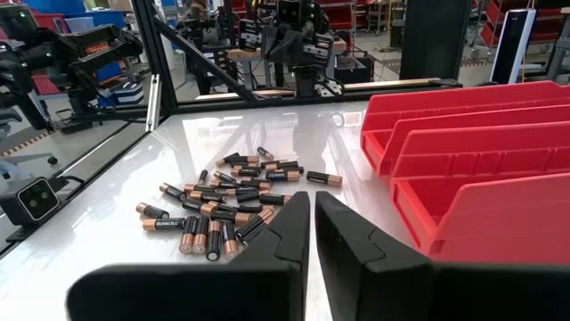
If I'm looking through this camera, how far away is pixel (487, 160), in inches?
roughly 11.3 in

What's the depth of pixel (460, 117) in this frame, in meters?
roughly 0.311 m

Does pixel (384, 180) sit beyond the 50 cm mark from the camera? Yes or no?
no

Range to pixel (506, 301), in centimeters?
roughly 3.5 cm

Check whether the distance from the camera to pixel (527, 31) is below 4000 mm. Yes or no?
yes

